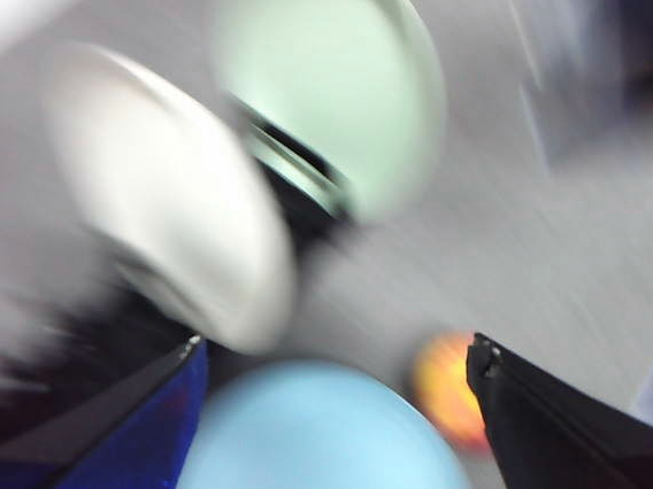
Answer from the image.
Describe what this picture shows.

A blurry view past two dark gripper fingers shows a white rounded object, a pale green one, a light blue round one and a small orange-and-yellow item on a grey surface.

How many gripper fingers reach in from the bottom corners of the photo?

Two

How much distance separates the camera from the blue plate seen at x=320, y=452, in millimetres? Number only.

380

Tell me if the surface at x=206, y=123 is beyond 200 mm from the camera.

yes

Is the surface at x=59, y=199 more than 700 mm from where the picture was taken?

no

Would you say the surface at x=92, y=344 or the spot seen at x=452, y=385 is farther from the camera?

surface at x=92, y=344

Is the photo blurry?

Yes, it is

